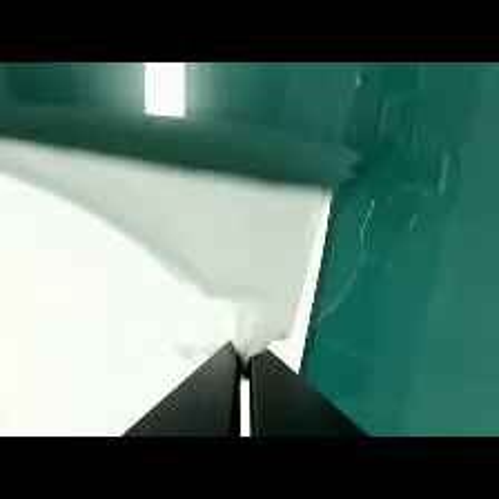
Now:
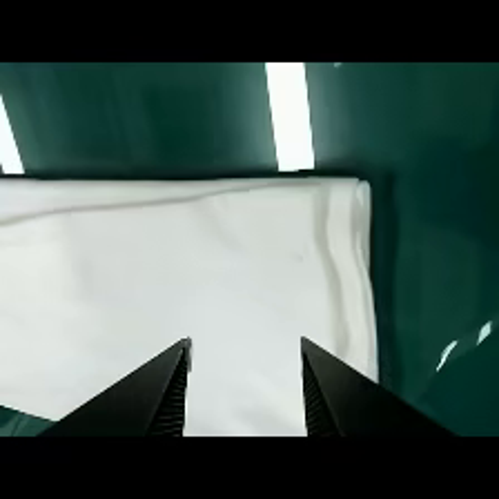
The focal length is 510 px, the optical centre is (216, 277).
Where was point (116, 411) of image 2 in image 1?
on the gripper
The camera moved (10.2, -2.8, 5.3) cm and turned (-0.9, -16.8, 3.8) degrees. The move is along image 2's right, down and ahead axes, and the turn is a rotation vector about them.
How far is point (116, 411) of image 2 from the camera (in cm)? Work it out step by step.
In image 1: it moves with the camera, so can't triangulate
Estimated depth ≈ 11.3 cm
